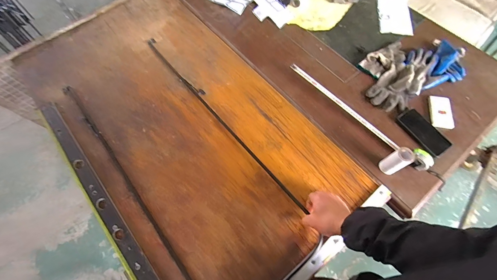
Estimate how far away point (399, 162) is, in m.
0.648
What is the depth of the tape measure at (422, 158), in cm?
68.7
